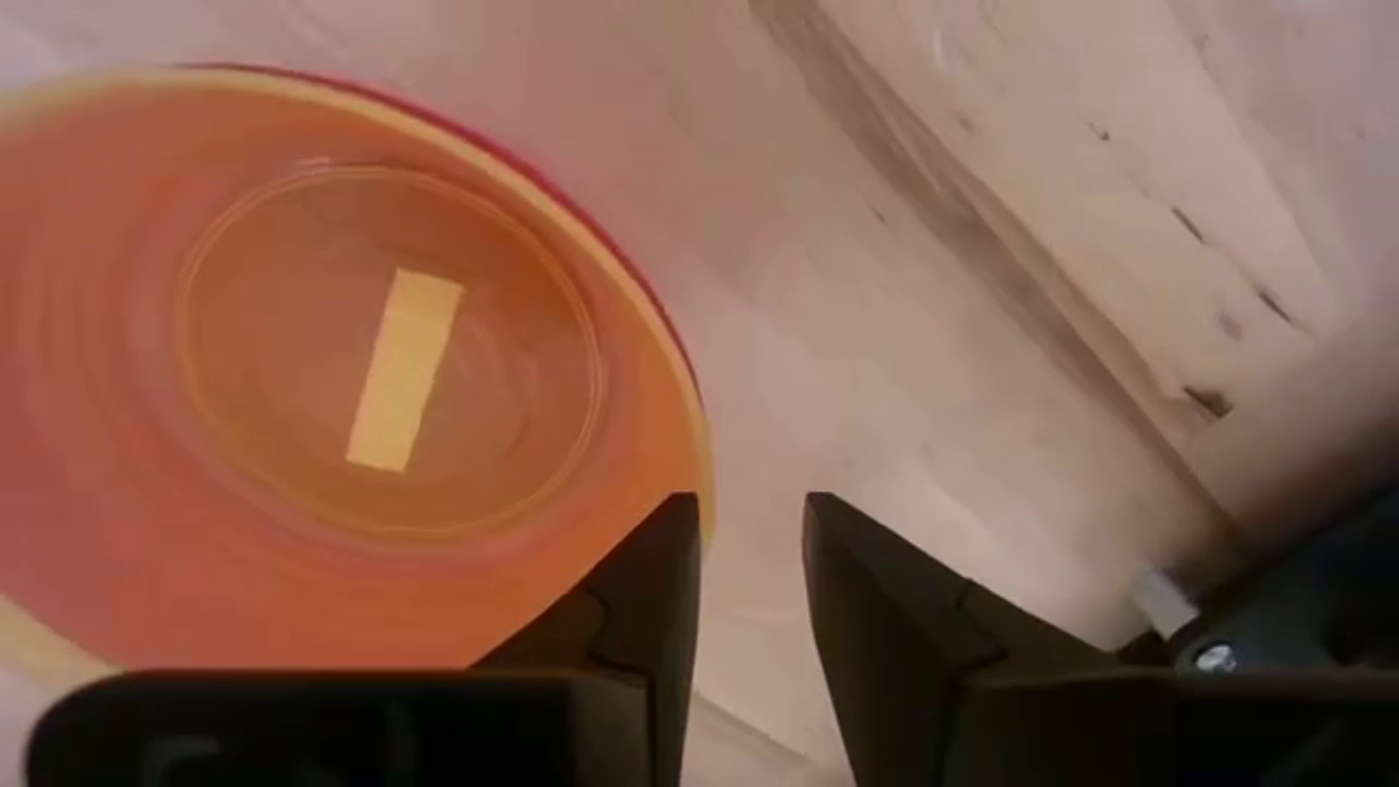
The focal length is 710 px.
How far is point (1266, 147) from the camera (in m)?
0.150
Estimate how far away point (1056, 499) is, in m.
0.189
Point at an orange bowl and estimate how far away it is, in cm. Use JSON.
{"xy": [353, 418], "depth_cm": 15.4}
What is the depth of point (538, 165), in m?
0.139
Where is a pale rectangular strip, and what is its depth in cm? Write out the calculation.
Position in the image: (425, 296)
Endpoints: (372, 363), (433, 381)
Apparent span = √((433 - 372)² + (381 - 363)²) = 64 px
Real span ≈ 1.3 cm
Depth = focal length × real span / apparent span = 710 × 1.3 / 64 = 14.4 cm
